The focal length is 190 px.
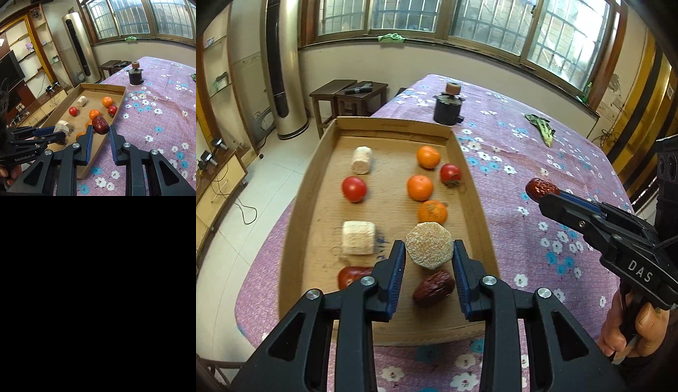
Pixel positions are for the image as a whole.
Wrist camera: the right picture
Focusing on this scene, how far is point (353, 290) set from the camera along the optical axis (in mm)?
70

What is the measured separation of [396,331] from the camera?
0.140 metres

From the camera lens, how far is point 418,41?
976mm

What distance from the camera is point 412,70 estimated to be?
1.166 meters

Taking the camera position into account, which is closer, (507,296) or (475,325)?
(507,296)

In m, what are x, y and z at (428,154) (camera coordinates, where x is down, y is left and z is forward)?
(-0.061, 0.000, 0.260)

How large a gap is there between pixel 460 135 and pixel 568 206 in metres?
0.296

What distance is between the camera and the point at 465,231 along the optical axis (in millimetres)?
224

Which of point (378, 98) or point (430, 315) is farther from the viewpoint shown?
point (378, 98)

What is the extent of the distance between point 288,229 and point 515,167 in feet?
1.222

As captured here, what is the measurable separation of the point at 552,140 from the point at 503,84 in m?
0.891

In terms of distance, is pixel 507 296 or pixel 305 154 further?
pixel 305 154

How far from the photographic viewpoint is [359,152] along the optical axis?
0.232 metres

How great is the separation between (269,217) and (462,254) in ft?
4.464

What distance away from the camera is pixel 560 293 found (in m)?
0.184

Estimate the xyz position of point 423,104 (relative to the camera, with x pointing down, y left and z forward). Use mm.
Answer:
(-234, 10, 426)

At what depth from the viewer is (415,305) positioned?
159mm
